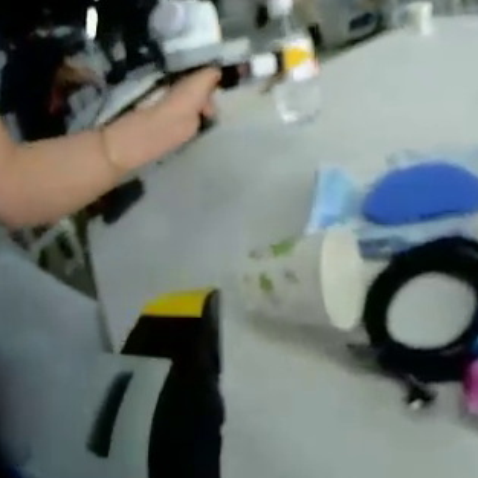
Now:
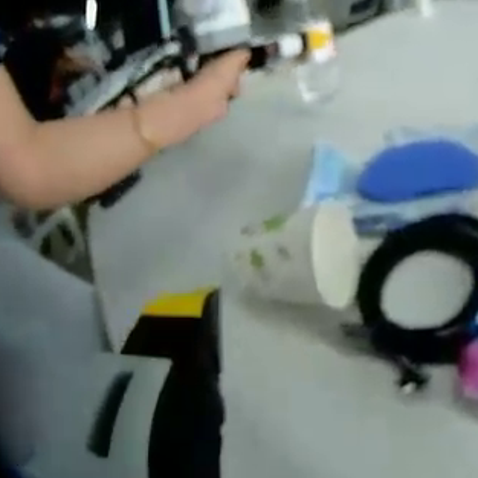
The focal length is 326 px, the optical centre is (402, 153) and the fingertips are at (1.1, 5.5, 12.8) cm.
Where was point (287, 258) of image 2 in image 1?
[295, 282]
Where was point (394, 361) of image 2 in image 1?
[401, 379]
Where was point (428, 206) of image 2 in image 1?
[432, 229]
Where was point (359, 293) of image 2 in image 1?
[365, 315]
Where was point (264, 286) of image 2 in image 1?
[274, 309]
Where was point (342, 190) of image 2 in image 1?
[347, 212]
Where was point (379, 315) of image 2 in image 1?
[386, 336]
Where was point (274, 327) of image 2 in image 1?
[282, 346]
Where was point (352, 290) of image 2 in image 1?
[358, 312]
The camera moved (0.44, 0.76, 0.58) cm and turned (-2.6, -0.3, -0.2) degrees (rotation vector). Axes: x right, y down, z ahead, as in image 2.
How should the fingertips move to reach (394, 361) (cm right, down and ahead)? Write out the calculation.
Same point in image 1: (401, 379)
Lens distortion: too large to triangulate
Estimated depth ~ 15.8 cm
Right of the camera ~ -0.4 cm
Down from the camera ~ 11.8 cm
From the fingertips = (right, down, depth) - fingertips = (-0.4, 11.8, 15.8) - (1.1, 5.5, 12.8) = (-1.5, 6.3, 3.0) cm
If I closed now, would that point be between the fingertips? no
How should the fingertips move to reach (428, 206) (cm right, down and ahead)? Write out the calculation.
Same point in image 1: (432, 229)
Lens distortion: small
Without the rotation = (432, 229) rotated by (2.6, 0.3, 0.2) degrees = (433, 214)
Disparity in y = 214 - 206 = 8 px, too small to triangulate
Estimated depth ~ 25.7 cm
Right of the camera = (x - centre x) * depth / focal length = (428 - 402) * 25.7 / 326 = 2.0 cm
Down from the camera = (y - centre y) * depth / focal length = (206 - 153) * 25.7 / 326 = 4.2 cm
From the fingertips = (right, down, depth) - fingertips = (2.0, 4.2, 25.7) - (1.1, 5.5, 12.8) = (0.9, -1.3, 12.9) cm
If I closed now, would that point be between the fingertips? no
